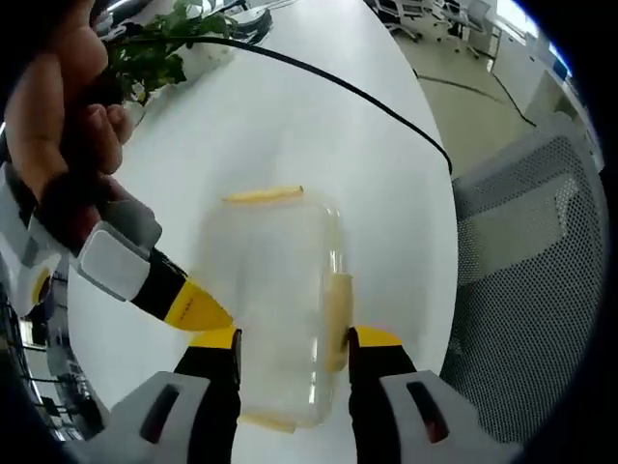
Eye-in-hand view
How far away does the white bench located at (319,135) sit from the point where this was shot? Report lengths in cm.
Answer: ~23.6 centimeters
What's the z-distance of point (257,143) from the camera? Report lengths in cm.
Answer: ~25.7 centimeters
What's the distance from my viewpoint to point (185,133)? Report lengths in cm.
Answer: ~31.9 centimeters
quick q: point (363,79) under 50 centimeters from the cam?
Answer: yes
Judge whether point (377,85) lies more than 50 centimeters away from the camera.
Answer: no
